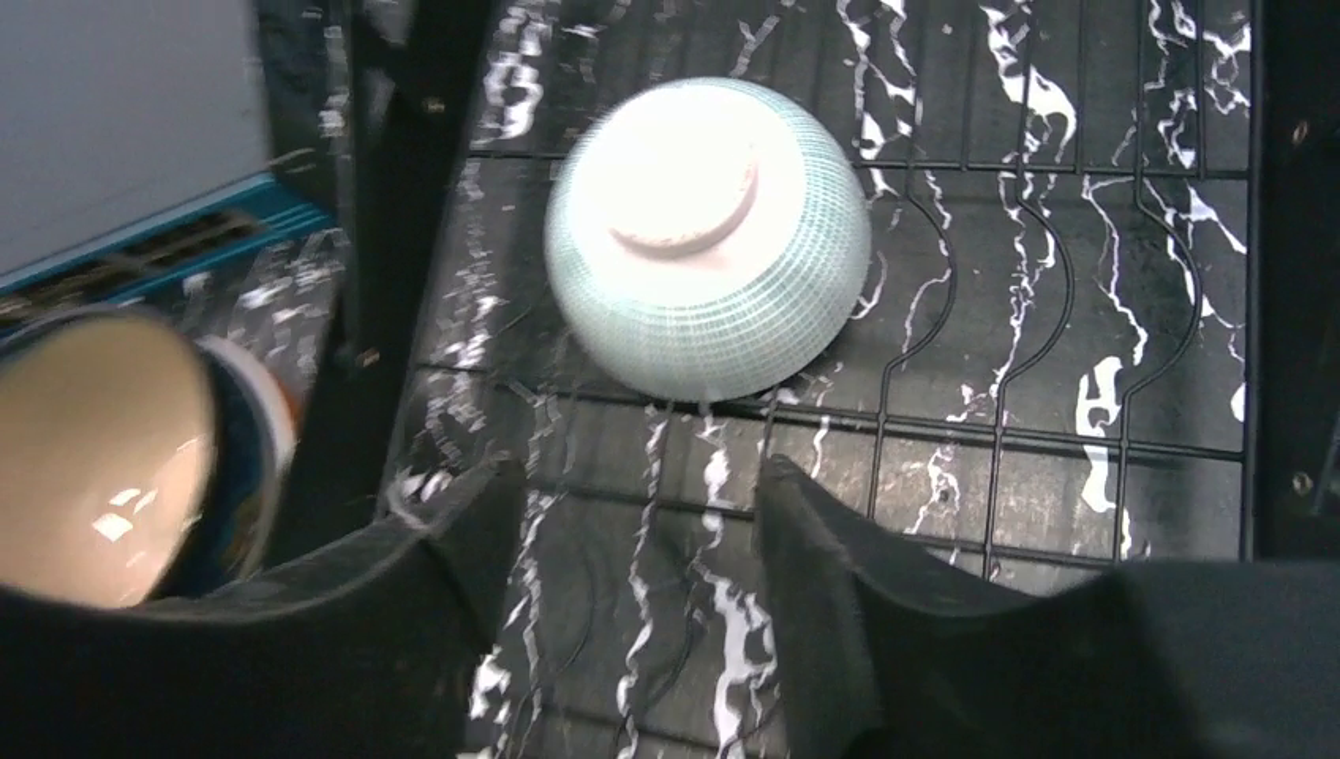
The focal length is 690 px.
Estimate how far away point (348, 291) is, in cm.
22.2
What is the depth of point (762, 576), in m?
0.243
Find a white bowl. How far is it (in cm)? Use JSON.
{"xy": [710, 222], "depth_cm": 18.5}
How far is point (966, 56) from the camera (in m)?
0.265
